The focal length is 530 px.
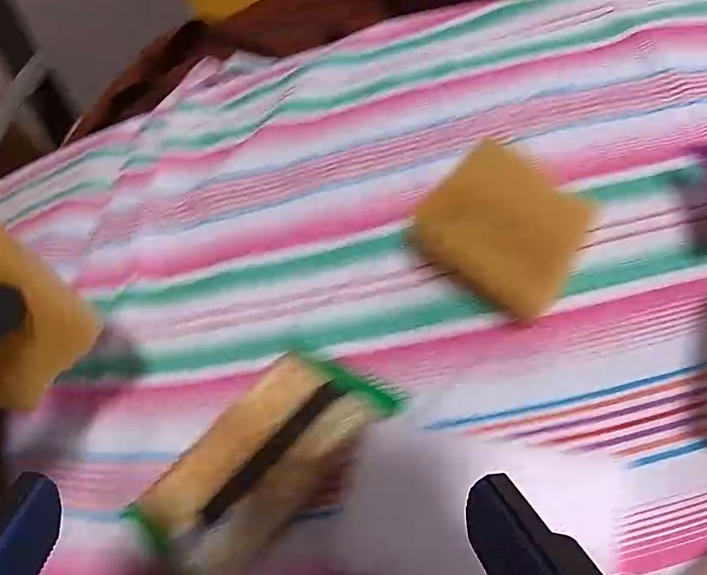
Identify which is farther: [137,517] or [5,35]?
[5,35]

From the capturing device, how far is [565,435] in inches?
7.13

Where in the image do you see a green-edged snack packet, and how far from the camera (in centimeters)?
(264,463), 18.9 centimeters

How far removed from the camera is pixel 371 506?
0.169 meters

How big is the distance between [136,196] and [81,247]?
59mm

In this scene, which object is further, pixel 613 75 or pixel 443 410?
pixel 613 75

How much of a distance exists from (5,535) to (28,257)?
0.129 metres

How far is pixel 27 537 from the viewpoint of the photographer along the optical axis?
0.257ft

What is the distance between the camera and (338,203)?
286 mm

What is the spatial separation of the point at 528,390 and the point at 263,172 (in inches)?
8.16

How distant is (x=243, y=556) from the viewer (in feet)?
0.582

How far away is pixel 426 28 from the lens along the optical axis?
360mm

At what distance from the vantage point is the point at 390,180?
0.285m

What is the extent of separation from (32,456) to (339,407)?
0.184 meters

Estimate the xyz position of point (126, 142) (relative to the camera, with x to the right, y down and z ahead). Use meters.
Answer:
(-0.197, -0.134, 0.429)

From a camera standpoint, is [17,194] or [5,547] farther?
[17,194]

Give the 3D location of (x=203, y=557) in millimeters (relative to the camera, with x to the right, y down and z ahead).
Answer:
(-53, 101, 173)

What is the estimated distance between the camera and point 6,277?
161mm
